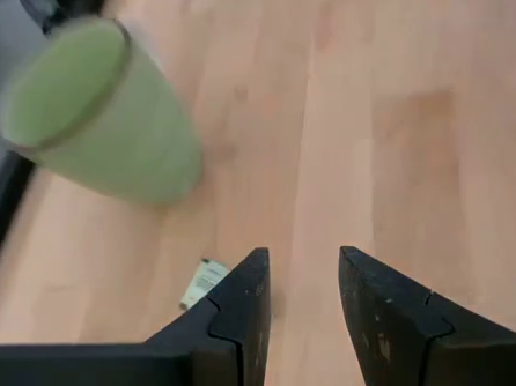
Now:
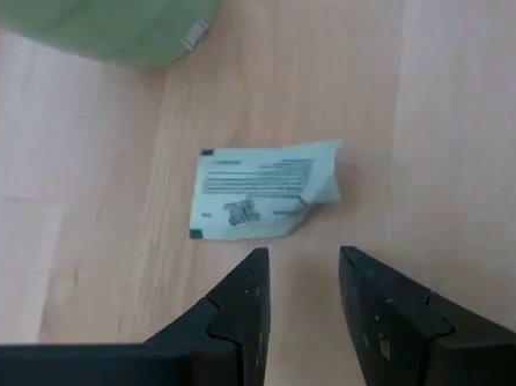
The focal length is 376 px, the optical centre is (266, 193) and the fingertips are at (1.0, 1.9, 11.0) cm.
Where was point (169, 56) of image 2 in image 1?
[169, 199]
